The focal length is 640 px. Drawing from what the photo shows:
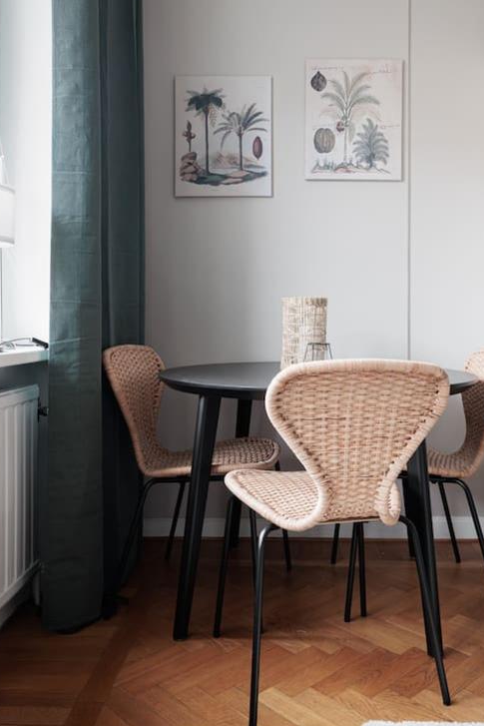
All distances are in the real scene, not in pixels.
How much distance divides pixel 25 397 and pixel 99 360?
0.24 meters

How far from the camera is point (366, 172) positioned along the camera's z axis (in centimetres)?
274

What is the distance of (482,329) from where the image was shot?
2761mm

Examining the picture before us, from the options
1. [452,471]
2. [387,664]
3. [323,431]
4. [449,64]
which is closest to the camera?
[323,431]

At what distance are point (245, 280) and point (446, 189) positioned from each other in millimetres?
973

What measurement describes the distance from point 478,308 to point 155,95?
5.61 feet

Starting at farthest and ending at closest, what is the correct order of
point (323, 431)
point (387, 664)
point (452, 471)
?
point (452, 471)
point (387, 664)
point (323, 431)

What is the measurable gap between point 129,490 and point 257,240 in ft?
3.87

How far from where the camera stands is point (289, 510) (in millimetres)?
1583

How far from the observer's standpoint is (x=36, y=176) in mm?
2093

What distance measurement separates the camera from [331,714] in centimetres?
158

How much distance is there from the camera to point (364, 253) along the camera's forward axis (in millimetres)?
2777

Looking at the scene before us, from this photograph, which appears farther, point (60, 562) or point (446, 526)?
point (446, 526)

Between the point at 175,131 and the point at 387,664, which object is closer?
the point at 387,664

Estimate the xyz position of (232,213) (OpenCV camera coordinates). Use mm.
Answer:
(-44, -664, 2800)

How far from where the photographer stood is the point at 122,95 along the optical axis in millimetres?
2416

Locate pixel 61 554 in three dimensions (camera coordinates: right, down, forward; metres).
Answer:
(-0.54, 0.57, 1.99)

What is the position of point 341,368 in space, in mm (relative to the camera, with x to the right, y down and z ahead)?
(213, 12, 1361)

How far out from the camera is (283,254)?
280 cm

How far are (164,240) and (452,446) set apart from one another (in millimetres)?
1571

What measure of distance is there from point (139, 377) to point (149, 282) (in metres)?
0.66

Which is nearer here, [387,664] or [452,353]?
[387,664]

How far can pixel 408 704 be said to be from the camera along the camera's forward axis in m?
1.61
